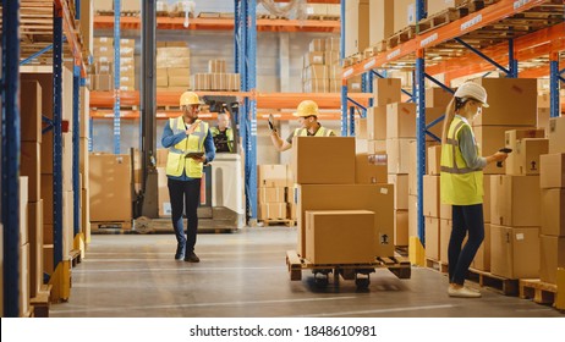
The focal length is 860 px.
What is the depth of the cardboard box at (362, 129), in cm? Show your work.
Opposite edges: (360, 117), (361, 139)
Physical span ≈ 33.5 cm
Span in pixels = sqrt((361 - 360)^2 + (139 - 117)^2) = 22 px
Depth = focal length * physical span / span in pixels = 860 * 33.5 / 22 = 1309.5 cm
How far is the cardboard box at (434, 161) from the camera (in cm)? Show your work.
Opposite edges: (434, 145), (432, 175)
Physical span ≈ 32.0 cm
Span in pixels = sqrt((434 - 432)^2 + (175 - 145)^2) = 30 px
Depth = focal length * physical span / span in pixels = 860 * 32.0 / 30 = 917.3 cm
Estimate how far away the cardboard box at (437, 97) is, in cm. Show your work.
Opposite edges: (425, 96), (452, 96)
Physical span ≈ 32.7 cm
Span in pixels = 452 - 425 = 27 px
Depth = focal length * physical span / span in pixels = 860 * 32.7 / 27 = 1041.6 cm
